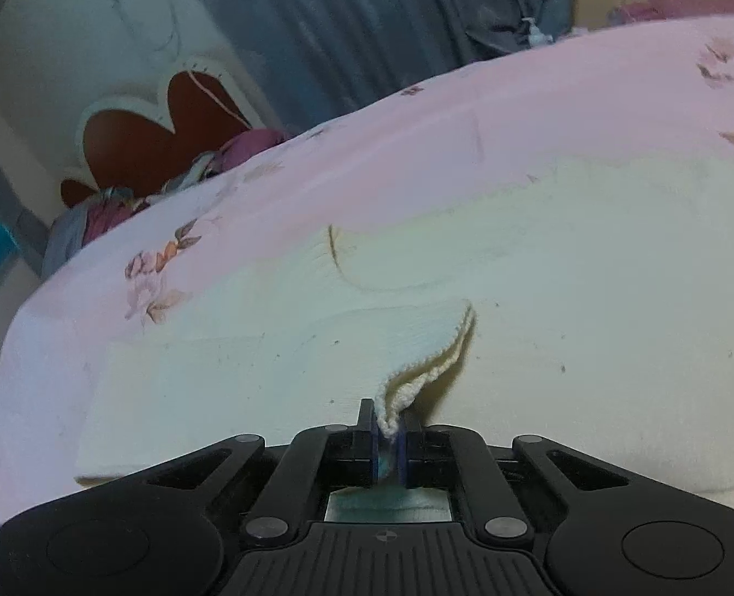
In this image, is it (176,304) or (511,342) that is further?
(176,304)

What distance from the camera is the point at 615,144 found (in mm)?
207

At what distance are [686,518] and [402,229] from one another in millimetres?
217

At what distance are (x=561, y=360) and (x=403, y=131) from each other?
24.8 centimetres

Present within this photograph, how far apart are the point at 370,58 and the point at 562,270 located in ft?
4.60

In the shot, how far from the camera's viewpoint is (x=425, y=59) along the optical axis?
4.089ft

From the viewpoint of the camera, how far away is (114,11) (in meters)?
1.18

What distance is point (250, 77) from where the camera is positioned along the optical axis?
4.631 feet

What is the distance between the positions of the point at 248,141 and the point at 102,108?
85.6 centimetres

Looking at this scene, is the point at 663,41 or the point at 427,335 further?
the point at 663,41

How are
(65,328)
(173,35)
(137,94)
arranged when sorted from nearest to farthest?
(65,328) < (173,35) < (137,94)

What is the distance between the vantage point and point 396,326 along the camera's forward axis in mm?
174

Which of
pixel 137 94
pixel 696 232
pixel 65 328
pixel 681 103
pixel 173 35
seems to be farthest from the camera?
pixel 137 94

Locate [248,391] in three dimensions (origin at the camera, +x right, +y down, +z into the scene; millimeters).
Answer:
(-59, 46, 192)

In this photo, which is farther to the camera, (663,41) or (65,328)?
(65,328)

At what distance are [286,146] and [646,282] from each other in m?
0.39

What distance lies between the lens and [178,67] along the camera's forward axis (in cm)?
139.8

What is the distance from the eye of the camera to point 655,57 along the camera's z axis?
244 mm

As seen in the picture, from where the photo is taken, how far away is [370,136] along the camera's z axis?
34.9 cm

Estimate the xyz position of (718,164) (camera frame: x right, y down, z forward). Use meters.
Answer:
(0.200, -0.080, 0.160)

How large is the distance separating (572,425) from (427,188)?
7.11 inches

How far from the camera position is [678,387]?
11.5 cm

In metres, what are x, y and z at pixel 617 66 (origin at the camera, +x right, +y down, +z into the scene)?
(0.209, -0.200, 0.257)
